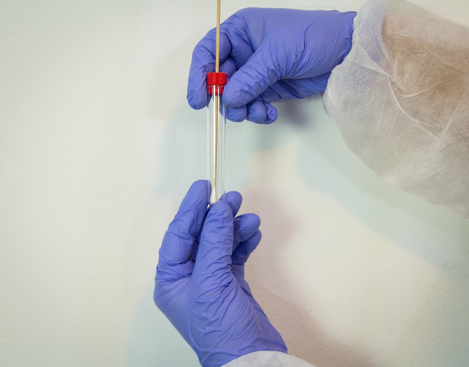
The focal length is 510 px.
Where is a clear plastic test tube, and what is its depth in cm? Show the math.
Location: (216, 134)
Opposite edges: (215, 72), (215, 202)
Span in the image = 202 - 72 = 130 px
Actual span ~ 11.6 cm
Depth = focal length * actual span / span in the image = 510 * 11.6 / 130 = 45.5 cm
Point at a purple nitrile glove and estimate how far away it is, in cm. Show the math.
Location: (270, 58)
Opposite edges: (187, 89), (351, 28)
Span in the image = sqrt((351 - 187)**2 + (89 - 28)**2) = 175 px
Actual span ~ 16.0 cm
Depth = focal length * actual span / span in the image = 510 * 16.0 / 175 = 46.6 cm
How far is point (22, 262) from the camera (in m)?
0.493
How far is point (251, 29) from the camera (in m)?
0.472
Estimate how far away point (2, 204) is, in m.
0.496
